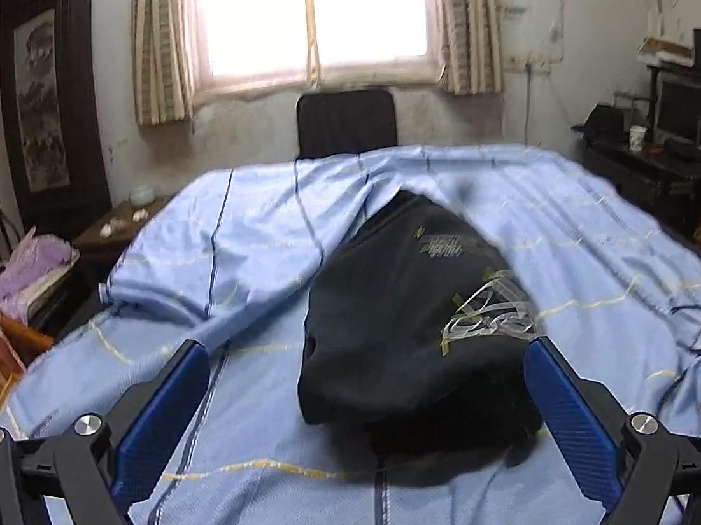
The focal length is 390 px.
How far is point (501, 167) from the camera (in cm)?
86.8
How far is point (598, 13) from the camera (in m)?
1.42
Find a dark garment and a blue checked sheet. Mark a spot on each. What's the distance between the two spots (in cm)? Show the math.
Dark garment: at (396, 354), depth ≈ 22.4 cm
Blue checked sheet: at (272, 518), depth ≈ 18.7 cm
Gap in the image plane ≈ 12.6 cm
Depth gap = 22.4 − 18.7 = 3.7 cm
Total distance = √(gap in the image plane² + depth gap²) = √(12.6² + 3.7²) = 13.1 cm
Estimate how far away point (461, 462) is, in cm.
22.2
